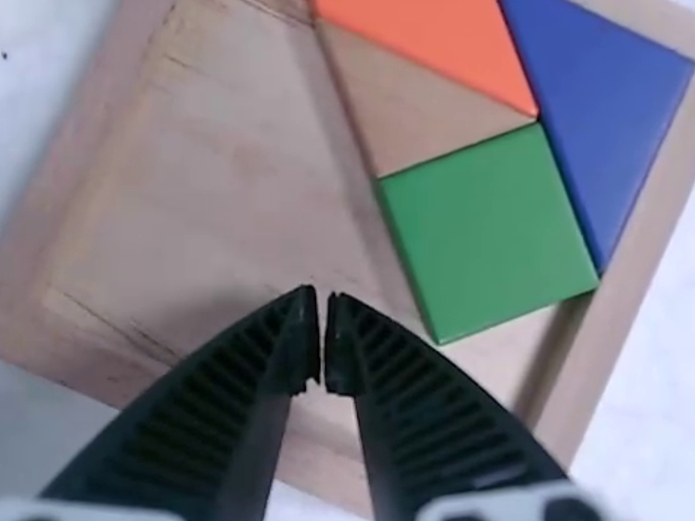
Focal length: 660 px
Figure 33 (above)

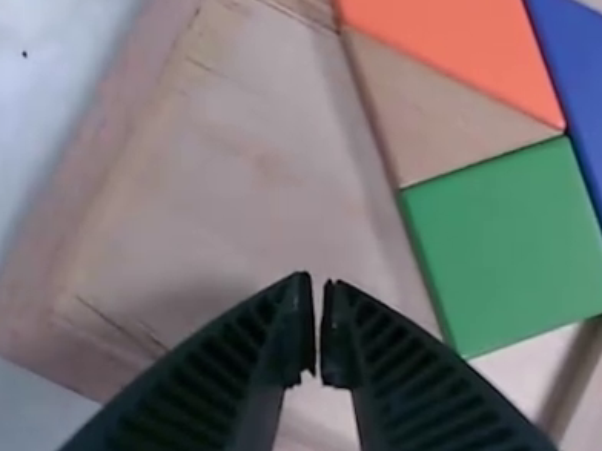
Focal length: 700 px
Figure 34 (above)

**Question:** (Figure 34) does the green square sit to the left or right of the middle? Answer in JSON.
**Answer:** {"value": "right"}

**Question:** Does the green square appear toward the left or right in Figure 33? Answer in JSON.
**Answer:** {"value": "right"}

